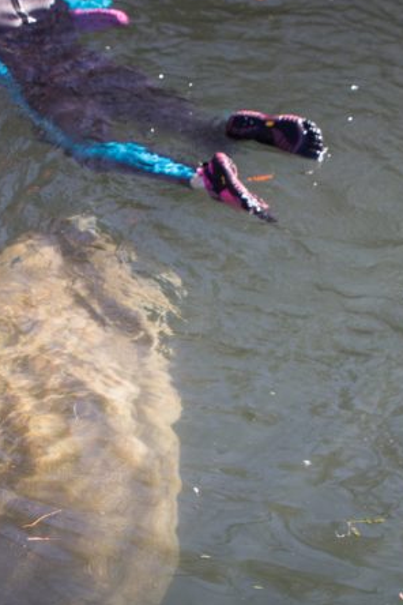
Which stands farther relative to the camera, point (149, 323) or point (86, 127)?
point (86, 127)

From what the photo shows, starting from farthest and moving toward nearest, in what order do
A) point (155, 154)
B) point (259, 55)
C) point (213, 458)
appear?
1. point (259, 55)
2. point (155, 154)
3. point (213, 458)

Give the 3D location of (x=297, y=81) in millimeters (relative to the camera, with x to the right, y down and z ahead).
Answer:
(578, -1340, 7354)

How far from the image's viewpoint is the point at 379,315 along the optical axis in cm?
539

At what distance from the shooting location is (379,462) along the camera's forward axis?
4.54 m

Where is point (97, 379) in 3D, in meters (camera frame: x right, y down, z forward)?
(-0.44, 0.32, 4.94)

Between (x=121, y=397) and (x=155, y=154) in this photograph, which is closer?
(x=121, y=397)

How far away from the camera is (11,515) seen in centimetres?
416

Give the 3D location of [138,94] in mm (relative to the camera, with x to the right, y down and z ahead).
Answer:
(-355, -1144, 6617)

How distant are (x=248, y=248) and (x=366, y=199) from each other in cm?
79

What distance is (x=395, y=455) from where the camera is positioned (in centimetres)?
458

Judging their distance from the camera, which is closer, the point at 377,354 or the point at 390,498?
the point at 390,498

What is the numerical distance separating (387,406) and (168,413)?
35.2 inches

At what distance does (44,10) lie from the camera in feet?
24.2

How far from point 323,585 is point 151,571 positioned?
1.90ft

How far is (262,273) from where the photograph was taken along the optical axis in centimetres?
566

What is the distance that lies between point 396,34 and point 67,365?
400 cm

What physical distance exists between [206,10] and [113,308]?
134 inches

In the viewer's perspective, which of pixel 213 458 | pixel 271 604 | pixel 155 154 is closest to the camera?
pixel 271 604

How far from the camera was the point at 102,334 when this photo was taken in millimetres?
5244

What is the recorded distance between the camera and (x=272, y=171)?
648 cm

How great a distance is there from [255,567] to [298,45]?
4.55 meters

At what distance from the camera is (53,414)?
4681mm
